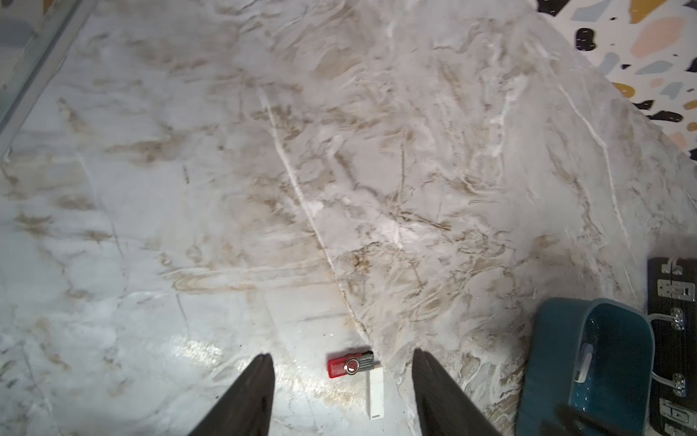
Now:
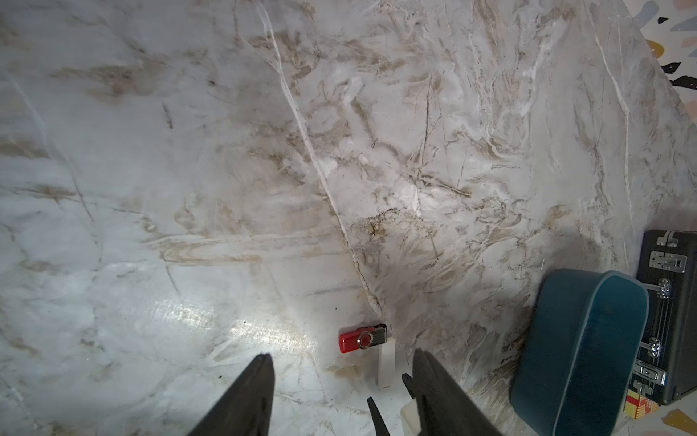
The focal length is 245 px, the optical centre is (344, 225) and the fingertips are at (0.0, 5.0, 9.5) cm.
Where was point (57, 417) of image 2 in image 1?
[77, 427]
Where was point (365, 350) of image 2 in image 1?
[353, 376]
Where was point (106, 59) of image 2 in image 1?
[144, 136]
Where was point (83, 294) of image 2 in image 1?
[109, 318]
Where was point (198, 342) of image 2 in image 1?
[199, 363]
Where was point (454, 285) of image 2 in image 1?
[441, 313]
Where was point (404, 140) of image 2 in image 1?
[383, 182]
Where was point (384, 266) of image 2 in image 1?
[370, 295]
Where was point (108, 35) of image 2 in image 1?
[147, 119]
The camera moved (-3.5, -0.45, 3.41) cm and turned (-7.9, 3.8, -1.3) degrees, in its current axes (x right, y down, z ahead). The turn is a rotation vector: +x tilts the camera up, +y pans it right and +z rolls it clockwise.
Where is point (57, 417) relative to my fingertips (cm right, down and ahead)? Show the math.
Same point in image 1: (77, 427)
Lens distortion: small
Corrected for the turn = (77, 427) rotated by (7.9, -3.8, 1.3) degrees = (64, 382)
Disparity in y = 382 − 417 = -35 px
Pixels from centre = 382 − 225 = 157 px
Depth = (focal length × move down − pixels from centre × move ahead) / disparity = (245 × (-0.45) − 157 × 3.41) / (-35) = (-110.25 − 535.37) / (-35) = -645.62 / (-35) = 18.4 cm
Right of the camera ≈ -21.8 cm
Down from the camera ≈ 13.5 cm
From the fingertips = (right, down, depth) − fingertips = (-21.8, 13.5, 18.4) − (0.0, 5.0, 9.5) = (-21.8, 8.5, 8.9) cm
Is that point where the fingertips would close? no
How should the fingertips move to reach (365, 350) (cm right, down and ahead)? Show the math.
Same point in image 1: (353, 376)
Lens distortion: small
Corrected for the turn = (353, 376) rotated by (7.9, -3.8, 1.3) degrees = (334, 333)
Disparity in x = 334 − 365 = -31 px
Pixels from centre = 334 − 344 = -10 px
Depth = (focal length × move right − pixels from centre × move ahead) / disparity = (245 × (-3.5) − (-10) × 3.41) / (-31) = (-857.5 − (-34.1)) / (-31) = -823.4 / (-31) = 26.6 cm
Right of the camera ≈ 2.3 cm
Down from the camera ≈ 12.6 cm
From the fingertips = (right, down, depth) − fingertips = (2.3, 12.6, 26.6) − (0.0, 5.0, 9.5) = (2.3, 7.6, 17.1) cm
Is that point where the fingertips would close? no
